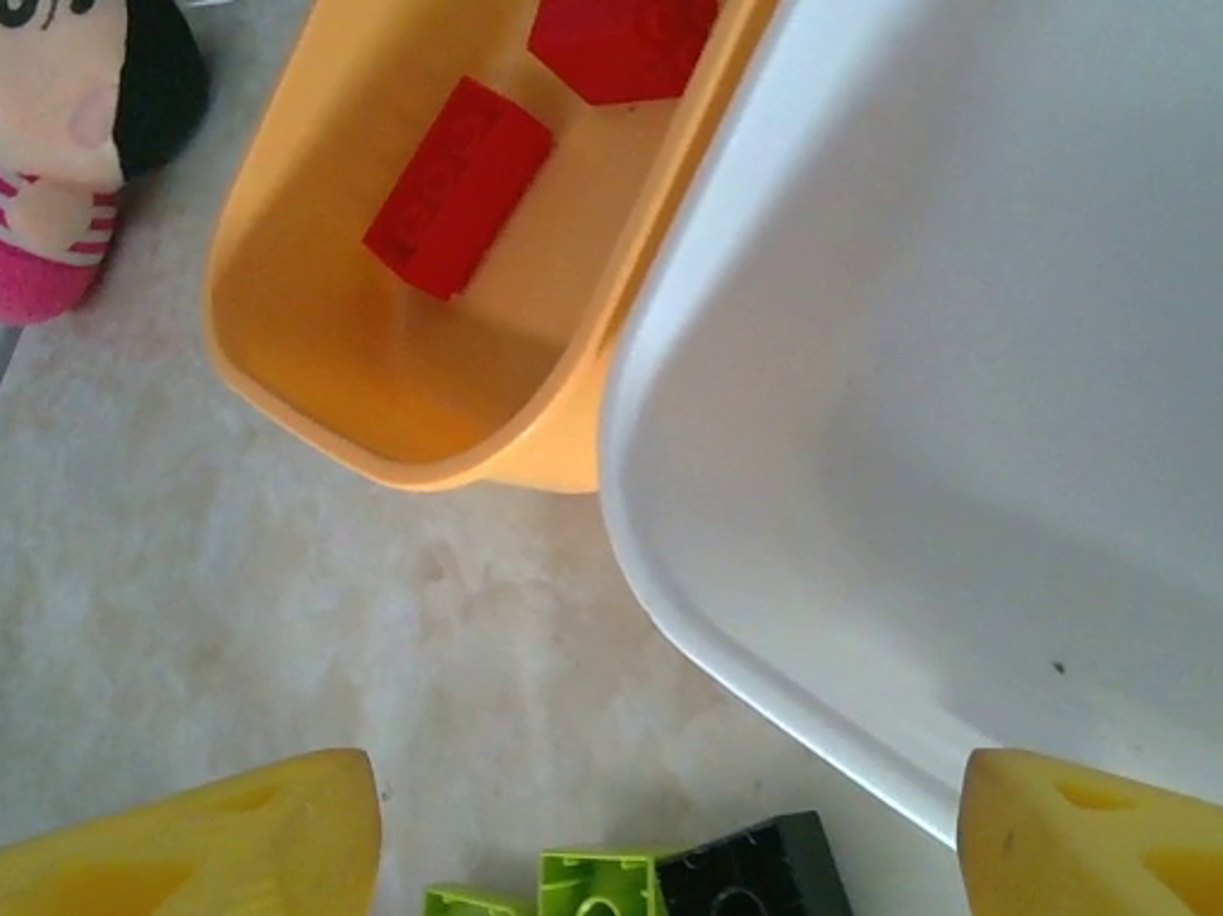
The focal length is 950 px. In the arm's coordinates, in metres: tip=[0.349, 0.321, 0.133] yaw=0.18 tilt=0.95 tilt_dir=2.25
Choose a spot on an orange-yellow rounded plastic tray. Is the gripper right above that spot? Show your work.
Orange-yellow rounded plastic tray: at (420, 394)
Spot straight below the gripper: (880, 789)
Error right in the image ≈ -0.164 m
Error up in the image ≈ 0.118 m
Image right, in the arm's axes = (cos(yaw), sin(yaw)) = (cos(0.18), sin(0.18)) = (0.984, 0.179)
Image up, in the arm's axes = (-sin(yaw), cos(yaw)) = (-0.179, 0.984)
Move = error right × image right + error up × image up = -0.164 × (0.984, 0.179) + 0.118 × (-0.179, 0.984) = (-0.182, 0.087) m
Target = tip + move = (0.349, 0.321) + (-0.182, 0.087) = (0.167, 0.408) m
Length of the move = √((-0.182)² + 0.087²) = 0.202 m
Lined up (within 0.02 m)? 0.202 ≥ 0.02, so no
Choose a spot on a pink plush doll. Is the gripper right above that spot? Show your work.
Pink plush doll: at (75, 70)
Spot straight below the gripper: (880, 789)
Error right in the image ≈ -0.321 m
Error up in the image ≈ 0.280 m
Image right, in the arm's axes = (cos(yaw), sin(yaw)) = (cos(0.18), sin(0.18)) = (0.984, 0.179)
Image up, in the arm's axes = (-sin(yaw), cos(yaw)) = (-0.179, 0.984)
Move = error right × image right + error up × image up = -0.321 × (0.984, 0.179) + 0.280 × (-0.179, 0.984) = (-0.366, 0.218) m
Target = tip + move = (0.349, 0.321) + (-0.366, 0.218) = (-0.017, 0.539) m
Length of the move = √((-0.366)² + 0.218²) = 0.426 m
Lined up (within 0.02 m)? 0.426 ≥ 0.02, so no
